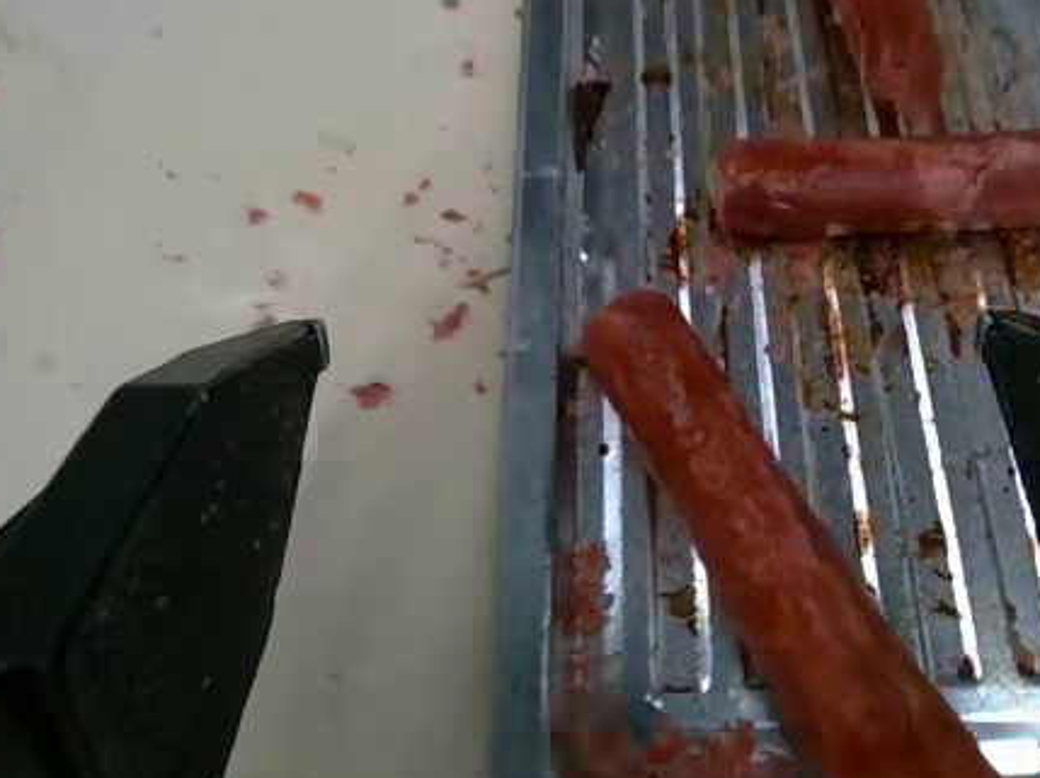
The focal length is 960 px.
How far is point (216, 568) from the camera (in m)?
0.072
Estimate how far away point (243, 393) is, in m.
0.079
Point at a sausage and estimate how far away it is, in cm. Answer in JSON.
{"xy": [786, 585], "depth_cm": 13.1}
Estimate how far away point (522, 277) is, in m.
0.167
